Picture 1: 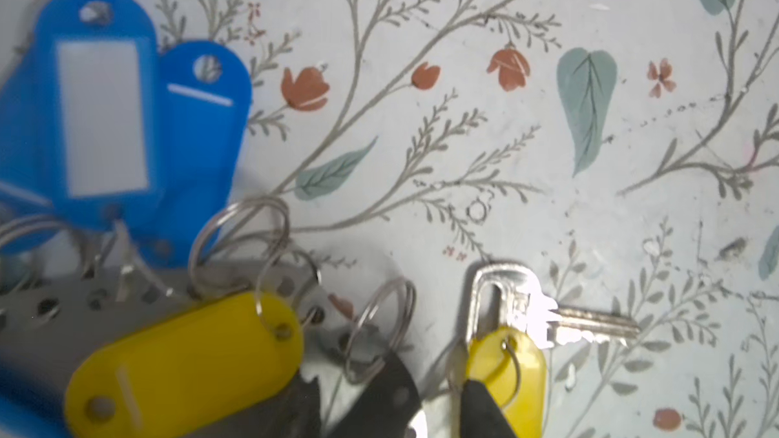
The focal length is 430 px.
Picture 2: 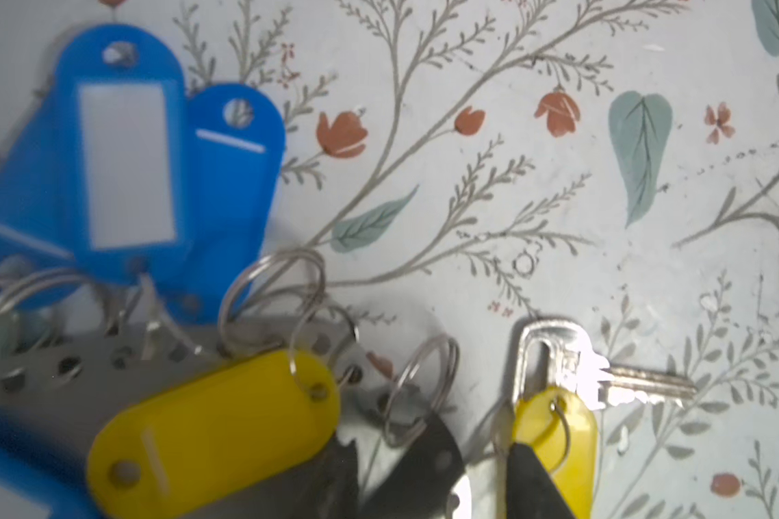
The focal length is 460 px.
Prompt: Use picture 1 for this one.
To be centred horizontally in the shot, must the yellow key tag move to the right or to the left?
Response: right

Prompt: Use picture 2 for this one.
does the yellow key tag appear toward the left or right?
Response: left

